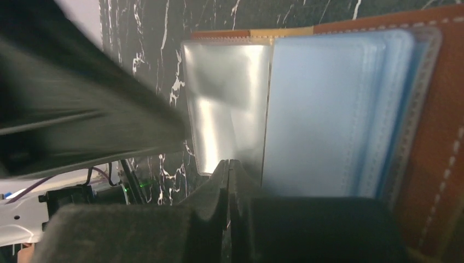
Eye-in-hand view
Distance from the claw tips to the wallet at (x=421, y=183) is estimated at 10cm.
